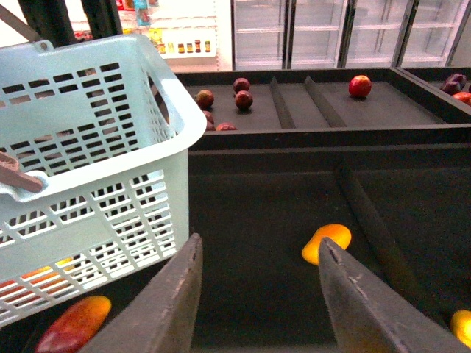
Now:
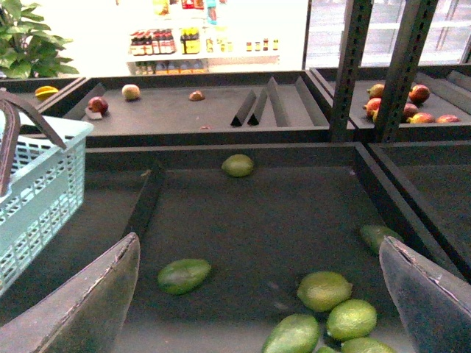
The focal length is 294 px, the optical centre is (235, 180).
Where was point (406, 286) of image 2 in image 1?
on the gripper
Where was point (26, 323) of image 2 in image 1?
on the gripper
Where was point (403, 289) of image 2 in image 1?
on the gripper
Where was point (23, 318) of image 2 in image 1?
on the gripper
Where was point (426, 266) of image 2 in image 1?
on the gripper
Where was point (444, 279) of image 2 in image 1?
on the gripper
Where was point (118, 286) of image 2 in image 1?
on the gripper
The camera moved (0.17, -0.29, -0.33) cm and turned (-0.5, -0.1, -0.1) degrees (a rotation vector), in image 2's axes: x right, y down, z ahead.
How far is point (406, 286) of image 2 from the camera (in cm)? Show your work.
Same point in image 1: it moves with the camera, so can't triangulate
Depth ≈ 8.5 cm
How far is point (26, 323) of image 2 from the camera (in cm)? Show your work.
Same point in image 1: it moves with the camera, so can't triangulate
Depth ≈ 6.1 cm
